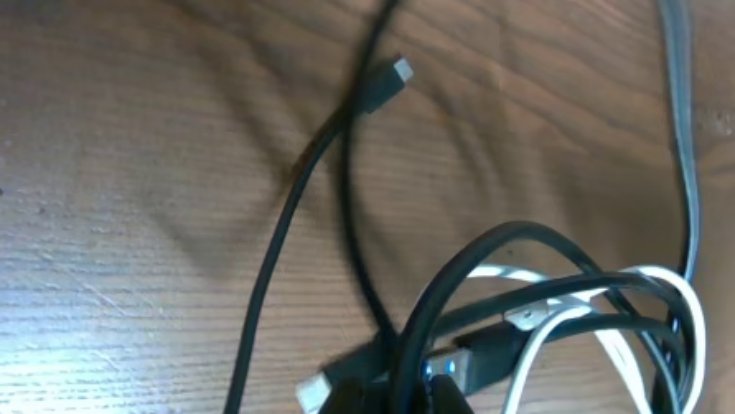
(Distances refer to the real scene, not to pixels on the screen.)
Question: Distance of pixel (79, 279) relative to pixel (683, 136)?
Answer: about 38.5 centimetres

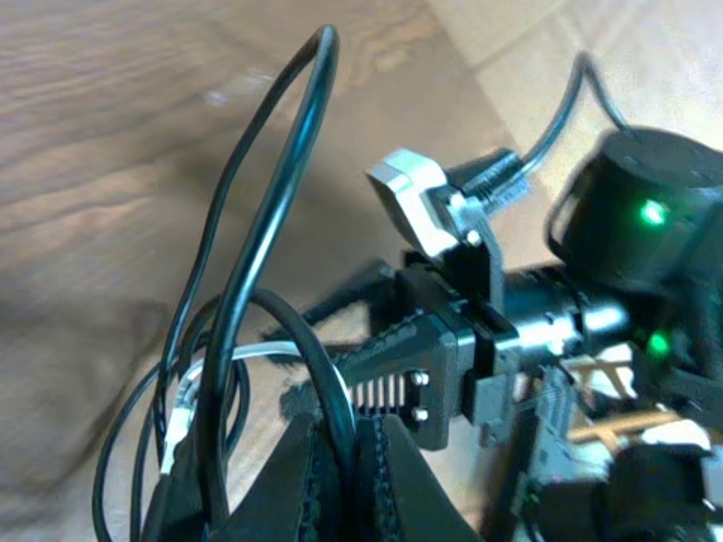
Question: Distance of pixel (127, 452) relative to pixel (121, 140)?
Answer: about 19.3 centimetres

